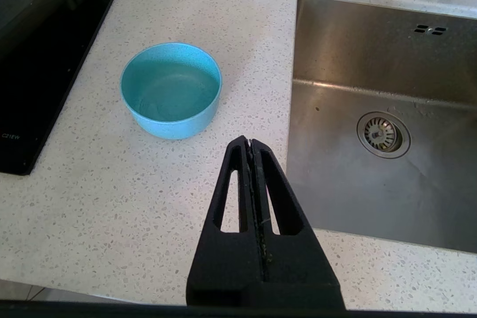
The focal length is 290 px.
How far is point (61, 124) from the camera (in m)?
0.341
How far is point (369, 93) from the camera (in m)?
0.512
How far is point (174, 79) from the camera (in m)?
0.349
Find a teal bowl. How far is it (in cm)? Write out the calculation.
Position in the image: (170, 77)
Edge pixels: (160, 137), (178, 43)
Size in the image = √((178 − 160)² + (137 − 43)²) = 96 px
Actual size ≈ 11.1 cm
Distance = focal length × actual size ÷ size in the image = 290 × 11.1 ÷ 96 = 33.5 cm
